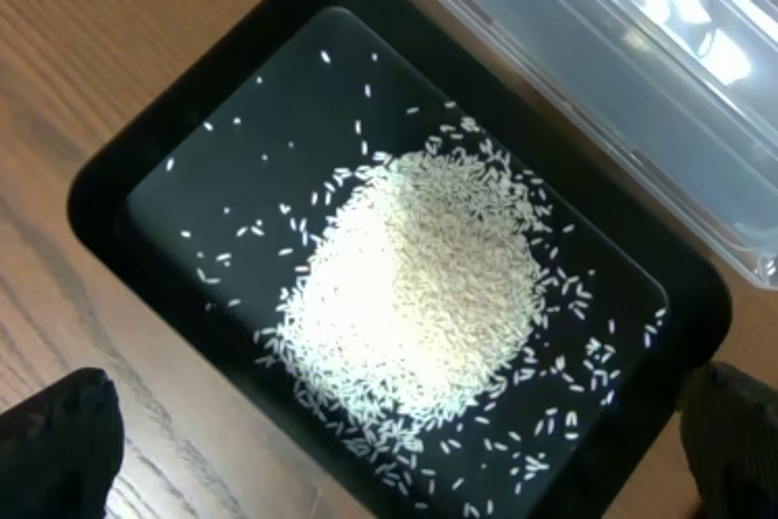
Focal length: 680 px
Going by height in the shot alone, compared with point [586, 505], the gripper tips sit higher.
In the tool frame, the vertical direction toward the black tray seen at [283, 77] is down.
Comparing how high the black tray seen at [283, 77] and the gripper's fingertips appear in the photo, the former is higher.
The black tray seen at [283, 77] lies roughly 27.9 centimeters from the fingertips.
